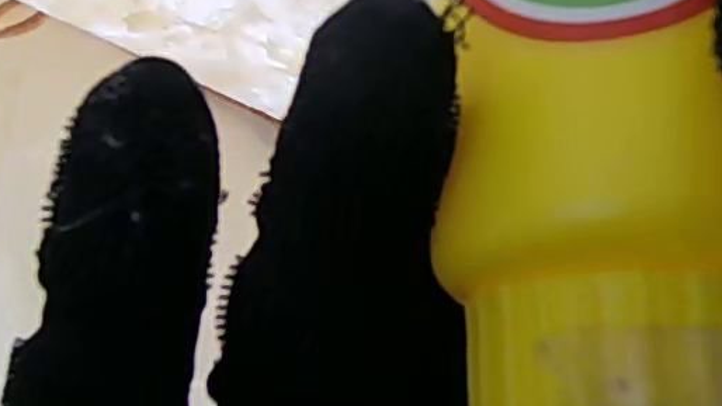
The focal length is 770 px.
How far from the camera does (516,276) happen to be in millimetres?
82

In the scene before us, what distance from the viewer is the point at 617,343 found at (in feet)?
0.25

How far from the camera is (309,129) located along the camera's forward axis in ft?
0.30

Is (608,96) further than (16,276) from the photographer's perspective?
No

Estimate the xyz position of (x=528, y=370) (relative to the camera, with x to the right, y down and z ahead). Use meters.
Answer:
(0.018, 0.017, 0.080)

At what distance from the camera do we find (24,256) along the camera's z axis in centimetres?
29.5

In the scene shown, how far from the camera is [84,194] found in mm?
98

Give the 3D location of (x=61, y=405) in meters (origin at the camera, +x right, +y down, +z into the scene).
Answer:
(-0.036, 0.024, 0.097)

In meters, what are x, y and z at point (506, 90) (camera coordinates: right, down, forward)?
(0.017, -0.013, 0.088)

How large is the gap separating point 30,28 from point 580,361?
307mm

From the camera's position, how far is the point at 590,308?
0.252ft

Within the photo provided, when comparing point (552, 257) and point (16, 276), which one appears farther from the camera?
point (16, 276)

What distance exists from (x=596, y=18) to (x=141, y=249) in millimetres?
61

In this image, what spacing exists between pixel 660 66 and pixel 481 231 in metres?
0.03

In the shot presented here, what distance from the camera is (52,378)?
98 mm

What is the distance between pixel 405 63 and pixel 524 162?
0.02m

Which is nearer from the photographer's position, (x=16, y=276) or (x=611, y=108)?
(x=611, y=108)

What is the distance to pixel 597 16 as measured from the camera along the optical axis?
83mm

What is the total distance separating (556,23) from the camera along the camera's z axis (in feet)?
0.28

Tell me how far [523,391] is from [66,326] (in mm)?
56
